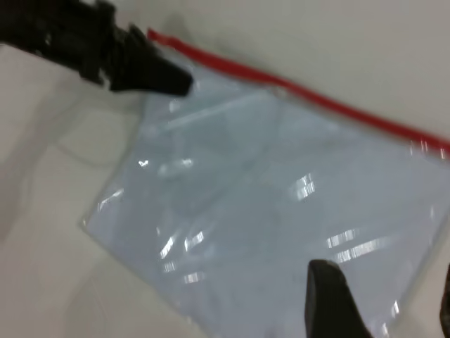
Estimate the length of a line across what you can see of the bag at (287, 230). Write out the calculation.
Real size: about 28.2 cm
Opposite edges: (119, 165), (414, 280)
Size in the image = sqrt((414 - 119)^2 + (280 - 165)^2) = 317 px
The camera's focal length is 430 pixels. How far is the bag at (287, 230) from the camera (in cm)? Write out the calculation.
Distance from the camera = focal length * real size / size in the image = 430 * 28.2 / 317 = 38.3 cm
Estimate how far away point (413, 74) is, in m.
0.34
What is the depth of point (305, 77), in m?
0.38
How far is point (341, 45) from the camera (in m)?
0.38
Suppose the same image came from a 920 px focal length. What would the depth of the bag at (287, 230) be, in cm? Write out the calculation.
Distance from the camera = focal length * real size / size in the image = 920 * 28.2 / 317 = 81.8 cm
